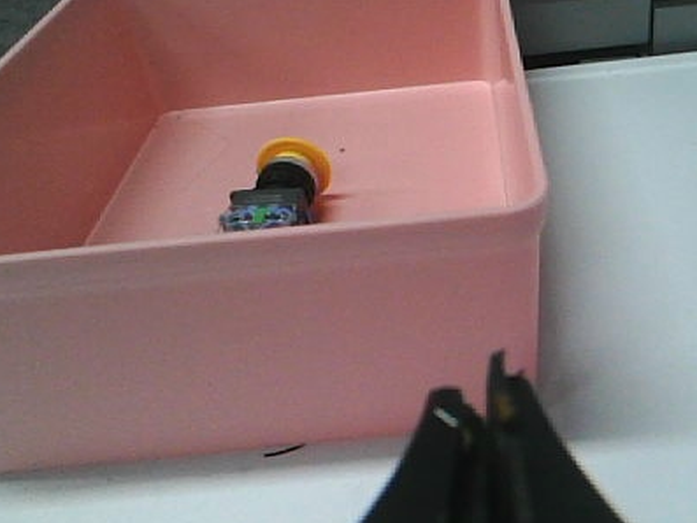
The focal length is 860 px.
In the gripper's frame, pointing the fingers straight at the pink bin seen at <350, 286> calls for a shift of 41 mm left and 47 mm down.
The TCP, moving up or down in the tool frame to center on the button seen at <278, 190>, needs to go 64 mm down.
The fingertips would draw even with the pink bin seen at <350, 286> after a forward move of 152 mm.
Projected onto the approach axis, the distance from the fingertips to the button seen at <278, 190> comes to 295 mm.
